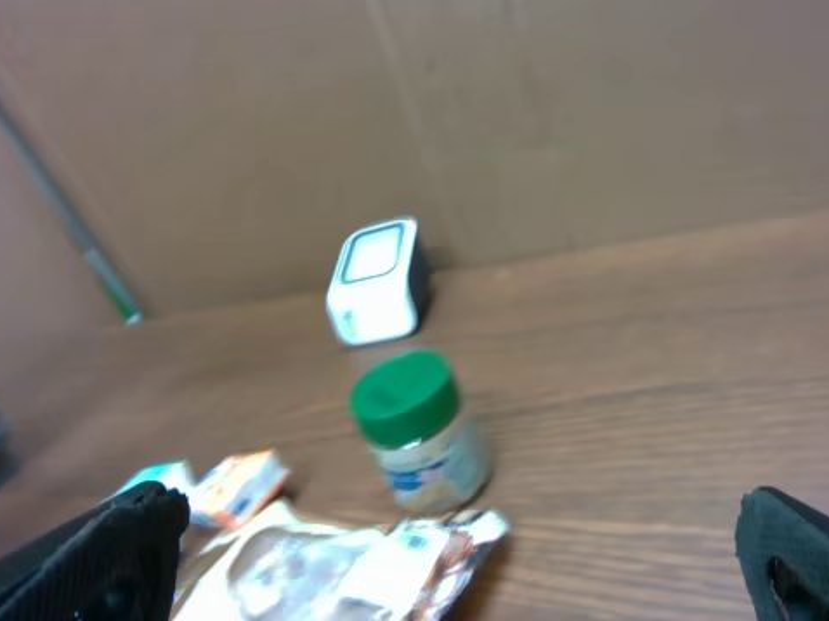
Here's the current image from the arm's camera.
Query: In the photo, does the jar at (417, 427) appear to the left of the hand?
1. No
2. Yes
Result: 2. Yes
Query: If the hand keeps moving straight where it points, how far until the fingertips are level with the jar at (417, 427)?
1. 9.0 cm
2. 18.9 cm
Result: 2. 18.9 cm
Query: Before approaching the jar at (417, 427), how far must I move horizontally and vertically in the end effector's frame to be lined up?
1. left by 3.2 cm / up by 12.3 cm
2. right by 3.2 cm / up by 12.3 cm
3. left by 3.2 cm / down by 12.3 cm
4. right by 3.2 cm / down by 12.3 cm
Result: 3. left by 3.2 cm / down by 12.3 cm
